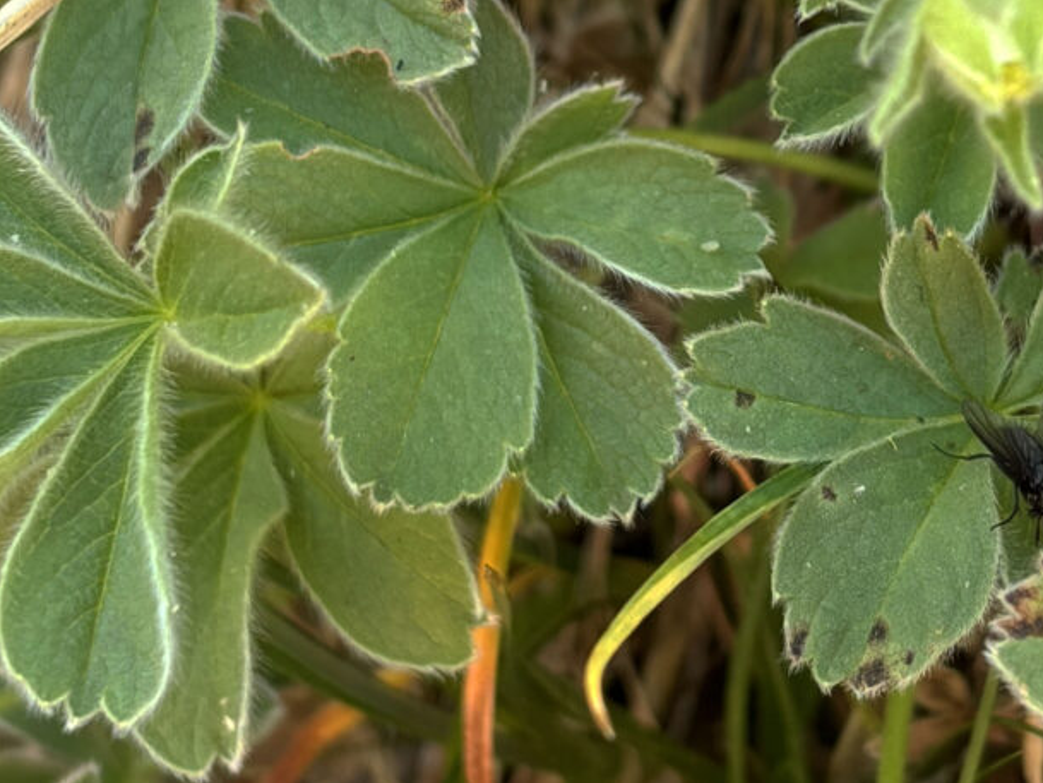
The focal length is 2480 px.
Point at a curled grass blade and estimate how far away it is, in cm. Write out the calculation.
Position in the image: (685, 569)
Endpoints: (583, 691), (804, 463)
Size in the image = sqrt((804 - 583)^2 + (691 - 463)^2) = 318 px
Real size: about 1.4 cm
Distance from the camera = focal length * real size / size in the image = 2480 * 1.4 / 318 = 10.9 cm
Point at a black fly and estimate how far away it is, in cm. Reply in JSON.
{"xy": [1035, 461], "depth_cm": 10.3}
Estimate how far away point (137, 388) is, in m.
0.104
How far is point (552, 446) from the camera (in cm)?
11.0
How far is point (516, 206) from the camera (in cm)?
11.2
